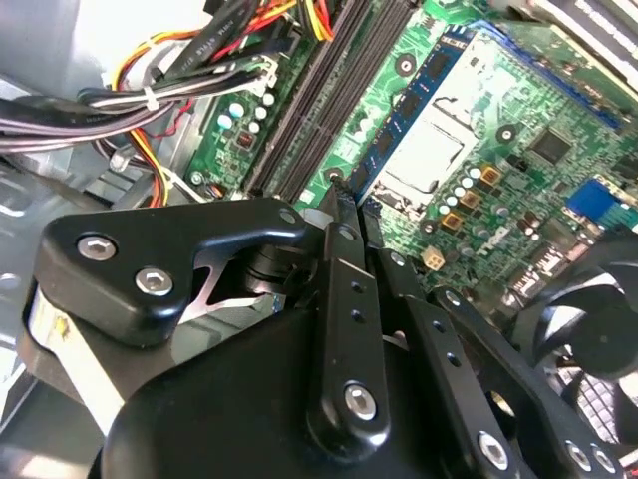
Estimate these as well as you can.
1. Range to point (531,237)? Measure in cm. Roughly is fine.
Approximately 26 centimeters.
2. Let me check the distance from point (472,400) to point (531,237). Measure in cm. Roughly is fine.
Around 22 centimeters, point to point.
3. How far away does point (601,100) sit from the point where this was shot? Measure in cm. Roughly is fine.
Somewhere near 19 centimeters.
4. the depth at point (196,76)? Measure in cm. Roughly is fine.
Point (196,76) sits about 16 centimeters away.
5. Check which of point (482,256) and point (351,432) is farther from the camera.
Farther: point (482,256)
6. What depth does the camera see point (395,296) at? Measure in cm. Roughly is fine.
Roughly 10 centimeters from the viewpoint.
